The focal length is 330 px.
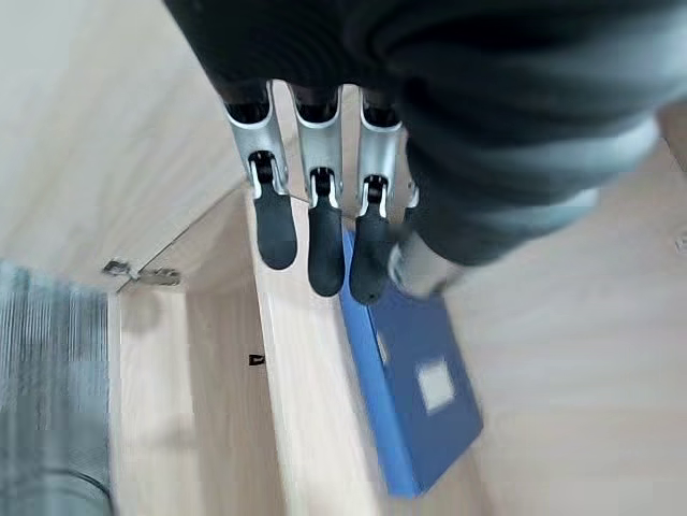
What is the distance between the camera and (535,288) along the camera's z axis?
49.3 centimetres

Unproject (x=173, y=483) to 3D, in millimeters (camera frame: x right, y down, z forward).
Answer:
(-278, 325, 532)

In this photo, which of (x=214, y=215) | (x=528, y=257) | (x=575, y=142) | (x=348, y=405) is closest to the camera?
(x=575, y=142)

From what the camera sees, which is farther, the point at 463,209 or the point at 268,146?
the point at 268,146

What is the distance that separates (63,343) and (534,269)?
0.745 metres

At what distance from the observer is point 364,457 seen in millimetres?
337

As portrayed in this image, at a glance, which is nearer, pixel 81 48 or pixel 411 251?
pixel 411 251

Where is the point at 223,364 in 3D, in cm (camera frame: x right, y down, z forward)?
(-24.7, 17.3, 65.8)

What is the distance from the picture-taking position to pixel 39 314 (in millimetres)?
542

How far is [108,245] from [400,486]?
0.452 meters

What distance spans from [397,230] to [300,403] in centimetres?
24.4

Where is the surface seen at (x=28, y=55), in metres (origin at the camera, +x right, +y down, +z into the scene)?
(-0.236, -0.161, 0.244)

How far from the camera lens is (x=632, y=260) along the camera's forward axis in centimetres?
41.6

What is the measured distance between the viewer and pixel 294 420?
0.295m

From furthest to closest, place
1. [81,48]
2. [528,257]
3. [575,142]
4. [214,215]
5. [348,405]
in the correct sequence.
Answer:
[528,257] > [214,215] > [348,405] > [81,48] > [575,142]

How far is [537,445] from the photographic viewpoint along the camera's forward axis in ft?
1.579

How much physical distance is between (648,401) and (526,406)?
140mm

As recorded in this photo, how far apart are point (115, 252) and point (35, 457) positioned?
32.3 centimetres

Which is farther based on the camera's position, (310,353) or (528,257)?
(528,257)

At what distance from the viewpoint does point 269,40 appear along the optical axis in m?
0.068

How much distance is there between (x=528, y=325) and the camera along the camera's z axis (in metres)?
0.496

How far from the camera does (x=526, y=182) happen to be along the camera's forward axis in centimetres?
6.1

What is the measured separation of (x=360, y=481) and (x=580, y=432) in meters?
0.322
